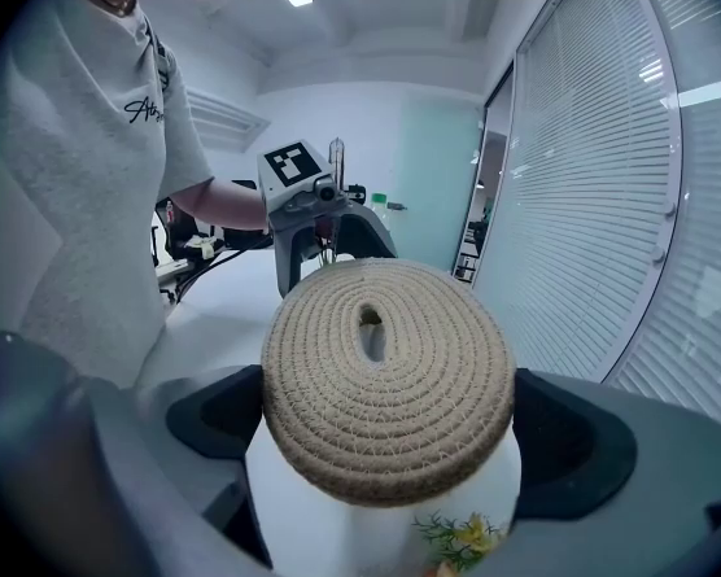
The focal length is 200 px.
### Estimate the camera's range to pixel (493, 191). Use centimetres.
about 163.0 centimetres

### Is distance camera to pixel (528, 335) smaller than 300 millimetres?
no

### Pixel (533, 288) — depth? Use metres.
about 0.606 metres

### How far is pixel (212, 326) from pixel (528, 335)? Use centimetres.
about 95.8 centimetres

